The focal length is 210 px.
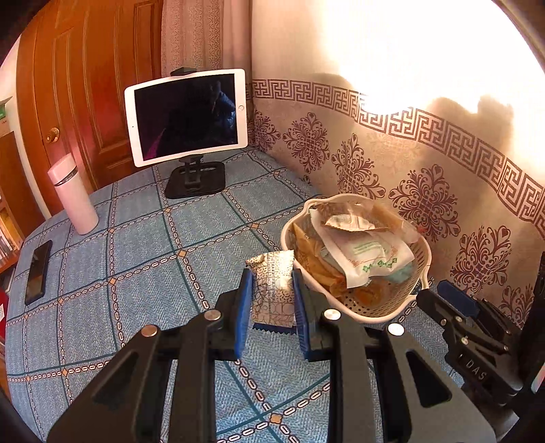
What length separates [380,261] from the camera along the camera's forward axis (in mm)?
173

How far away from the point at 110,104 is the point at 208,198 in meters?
0.77

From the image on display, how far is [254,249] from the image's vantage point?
1.013 ft

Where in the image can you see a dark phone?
[38,273]

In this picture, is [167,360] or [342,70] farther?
[342,70]

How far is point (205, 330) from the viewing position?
0.229 ft

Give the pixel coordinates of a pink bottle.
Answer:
(73,194)

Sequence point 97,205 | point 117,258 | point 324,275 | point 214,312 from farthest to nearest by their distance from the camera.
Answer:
point 97,205
point 117,258
point 324,275
point 214,312

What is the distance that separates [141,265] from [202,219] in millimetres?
135

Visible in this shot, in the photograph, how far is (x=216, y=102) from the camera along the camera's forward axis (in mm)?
344

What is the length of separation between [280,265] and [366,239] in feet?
0.36

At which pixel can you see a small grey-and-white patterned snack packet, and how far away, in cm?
(274, 290), 11.5 cm

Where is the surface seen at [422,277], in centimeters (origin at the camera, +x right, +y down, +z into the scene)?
(16.8, 6.0, 18.0)

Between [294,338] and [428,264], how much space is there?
0.18 m

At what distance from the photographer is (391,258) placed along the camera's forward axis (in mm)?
173

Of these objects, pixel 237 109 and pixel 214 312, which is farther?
pixel 237 109

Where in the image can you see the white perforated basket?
(385,307)

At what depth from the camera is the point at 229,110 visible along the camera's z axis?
36.1 cm

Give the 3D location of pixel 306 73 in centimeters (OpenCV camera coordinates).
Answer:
(7.6, -31.2, 35.2)

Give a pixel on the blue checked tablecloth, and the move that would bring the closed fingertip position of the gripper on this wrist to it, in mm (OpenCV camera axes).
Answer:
[153,259], offset (-180, 21, 153)

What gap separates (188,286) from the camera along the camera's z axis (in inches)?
10.10

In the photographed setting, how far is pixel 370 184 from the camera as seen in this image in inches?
11.95

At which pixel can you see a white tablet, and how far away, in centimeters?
(186, 116), 33.8 centimeters
